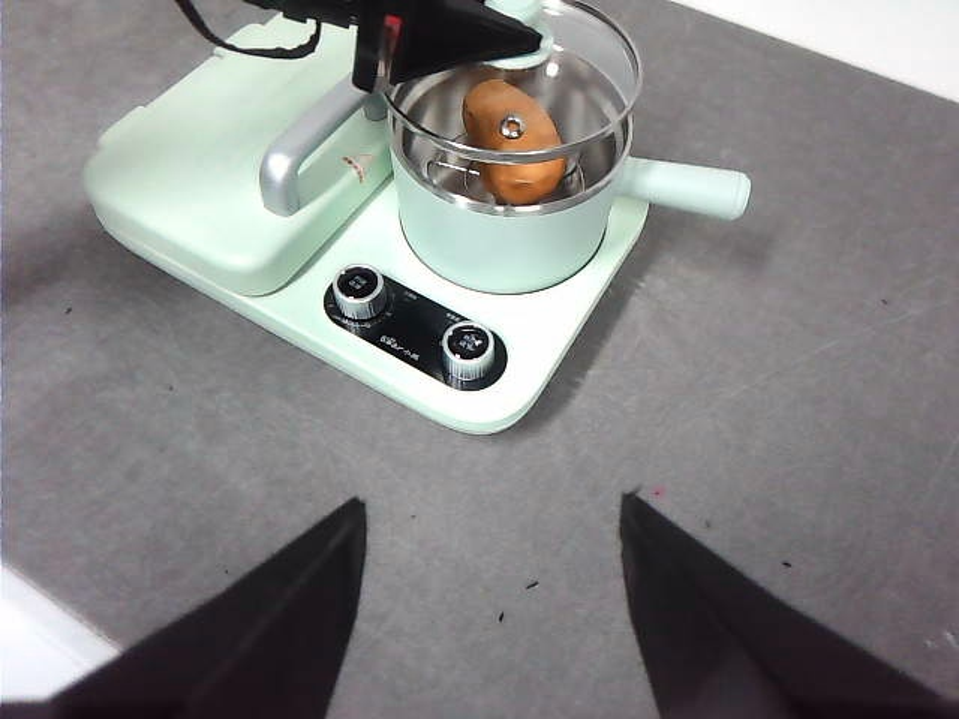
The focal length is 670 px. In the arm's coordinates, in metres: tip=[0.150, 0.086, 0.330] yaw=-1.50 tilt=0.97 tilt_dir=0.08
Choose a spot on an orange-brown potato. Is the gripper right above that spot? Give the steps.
Orange-brown potato: at (490, 101)
Spot straight below the gripper: below the image
Error right in the image ≈ -0.004 m
Error up in the image ≈ 0.339 m
Image right, in the arm's axes = (cos(yaw), sin(yaw)) = (cos(-1.50), sin(-1.50)) = (0.071, -0.997)
Image up, in the arm's axes = (-sin(yaw), cos(yaw)) = (0.997, 0.071)
Move = error right · image right + error up · image up = -0.004 · (0.071, -0.997) + 0.339 · (0.997, 0.071) = (0.338, 0.028) m
Goal = tip + move = (0.150, 0.086) + (0.338, 0.028) = (0.488, 0.114) m
Distance to move = √(0.338² + 0.028²) = 0.339 m
Lined up (within 0.02 m)? 0.339 ≥ 0.02, so no
